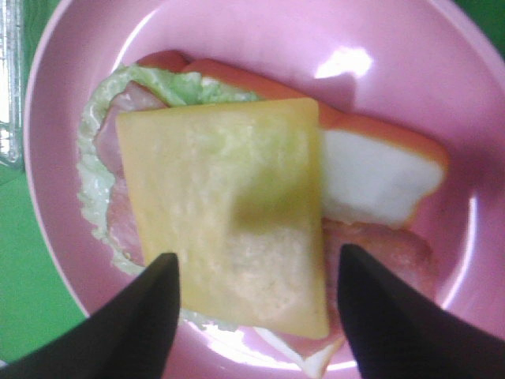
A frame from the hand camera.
[request] you need to point at the yellow cheese slice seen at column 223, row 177 - up or down in your camera picture?
[reply] The gripper should go up.
[request] how far is the yellow cheese slice off the gripper centerline, left or right in centimetres?
[reply] Just about 1.0 cm left.
[request] How much space is there between your fingertips and the plate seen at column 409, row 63 in centimetres?
[reply] Close to 8.6 cm.
[request] How far is it, along the gripper's heading, from the fingertips to the yellow cheese slice in centimetres?
[reply] 2.7 cm in the pointing direction.
